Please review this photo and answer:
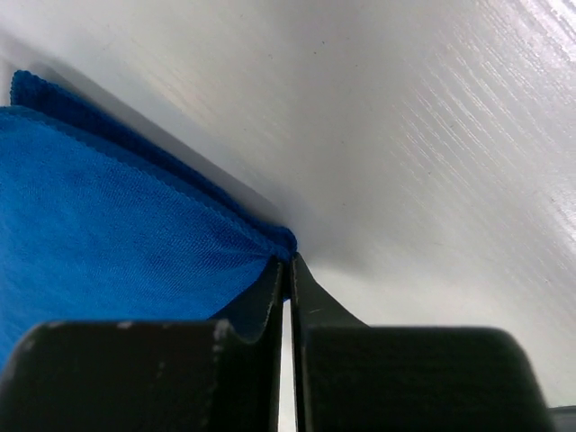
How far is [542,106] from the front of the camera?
0.091m

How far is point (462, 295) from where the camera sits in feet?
0.458

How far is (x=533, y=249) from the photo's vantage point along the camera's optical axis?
0.118 metres

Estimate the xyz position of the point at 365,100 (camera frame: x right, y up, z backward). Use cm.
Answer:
(2.3, 3.4, -10.3)

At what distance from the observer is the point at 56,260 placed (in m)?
0.193

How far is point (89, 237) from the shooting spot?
17.0 centimetres

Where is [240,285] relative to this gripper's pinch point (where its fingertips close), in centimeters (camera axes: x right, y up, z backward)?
(-2.1, -1.5, -1.0)

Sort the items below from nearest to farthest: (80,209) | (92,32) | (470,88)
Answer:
(470,88), (92,32), (80,209)

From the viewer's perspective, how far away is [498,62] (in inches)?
3.44

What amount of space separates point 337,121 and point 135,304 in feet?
0.510

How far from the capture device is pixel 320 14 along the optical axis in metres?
0.093

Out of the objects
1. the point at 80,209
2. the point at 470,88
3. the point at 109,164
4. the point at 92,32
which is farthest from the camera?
the point at 80,209

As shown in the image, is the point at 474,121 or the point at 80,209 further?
the point at 80,209

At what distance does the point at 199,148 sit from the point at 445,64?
8.6 centimetres

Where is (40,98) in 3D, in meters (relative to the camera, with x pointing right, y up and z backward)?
(-0.095, 0.045, -0.135)

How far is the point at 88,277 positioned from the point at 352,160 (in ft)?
0.532

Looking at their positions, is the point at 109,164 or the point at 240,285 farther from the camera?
the point at 240,285

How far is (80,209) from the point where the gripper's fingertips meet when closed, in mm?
95

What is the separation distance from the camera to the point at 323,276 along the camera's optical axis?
155 millimetres

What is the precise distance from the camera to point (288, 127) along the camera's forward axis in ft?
0.380

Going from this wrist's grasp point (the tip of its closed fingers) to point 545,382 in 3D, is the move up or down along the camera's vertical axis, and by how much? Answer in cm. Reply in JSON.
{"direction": "down", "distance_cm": 5.9}

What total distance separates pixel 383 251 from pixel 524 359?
10.5 cm

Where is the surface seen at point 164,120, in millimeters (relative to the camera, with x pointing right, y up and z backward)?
(-45, 35, -128)

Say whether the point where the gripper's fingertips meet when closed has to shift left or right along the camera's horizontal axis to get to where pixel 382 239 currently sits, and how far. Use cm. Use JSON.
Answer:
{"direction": "right", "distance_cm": 3.7}

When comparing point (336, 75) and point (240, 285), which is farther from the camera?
point (240, 285)

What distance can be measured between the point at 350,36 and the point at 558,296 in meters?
0.118

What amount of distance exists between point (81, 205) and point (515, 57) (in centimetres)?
16.9
